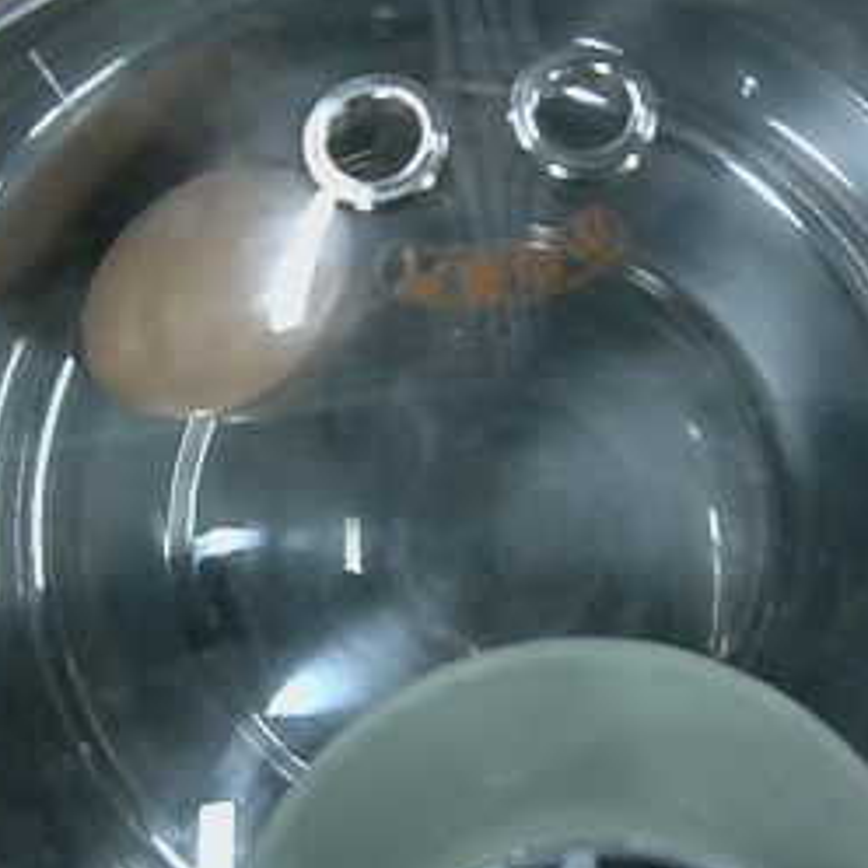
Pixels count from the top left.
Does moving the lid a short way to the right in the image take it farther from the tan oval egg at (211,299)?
yes

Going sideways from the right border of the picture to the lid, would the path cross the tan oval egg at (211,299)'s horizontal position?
no

